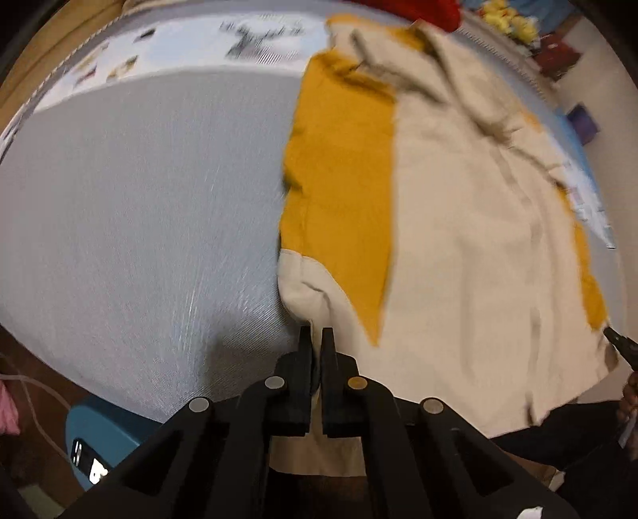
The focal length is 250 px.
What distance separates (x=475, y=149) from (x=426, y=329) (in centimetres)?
24.1

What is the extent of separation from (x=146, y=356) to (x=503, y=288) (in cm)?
30.5

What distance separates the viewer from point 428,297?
0.169 meters

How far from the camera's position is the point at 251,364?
149 mm

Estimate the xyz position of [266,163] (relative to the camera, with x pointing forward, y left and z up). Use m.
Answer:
(0.189, 0.043, 0.090)

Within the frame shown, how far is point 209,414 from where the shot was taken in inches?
2.36

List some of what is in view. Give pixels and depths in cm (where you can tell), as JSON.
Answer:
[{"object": "light printed sheet", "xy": [179, 52]}, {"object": "garment", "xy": [458, 239], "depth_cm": 18.4}]

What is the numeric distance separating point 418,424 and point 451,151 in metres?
0.268

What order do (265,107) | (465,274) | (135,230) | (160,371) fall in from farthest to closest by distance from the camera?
(265,107)
(465,274)
(135,230)
(160,371)

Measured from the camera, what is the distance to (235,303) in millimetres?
157

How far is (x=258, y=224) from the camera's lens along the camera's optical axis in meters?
0.175

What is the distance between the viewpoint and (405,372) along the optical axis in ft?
0.503

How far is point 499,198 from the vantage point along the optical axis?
0.694 feet

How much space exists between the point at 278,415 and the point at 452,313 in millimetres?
158

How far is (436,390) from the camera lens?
15.4 cm

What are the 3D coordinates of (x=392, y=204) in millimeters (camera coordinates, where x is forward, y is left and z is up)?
(184, -59, 53)

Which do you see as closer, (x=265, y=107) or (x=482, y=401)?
(x=482, y=401)

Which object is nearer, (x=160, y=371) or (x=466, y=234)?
(x=160, y=371)
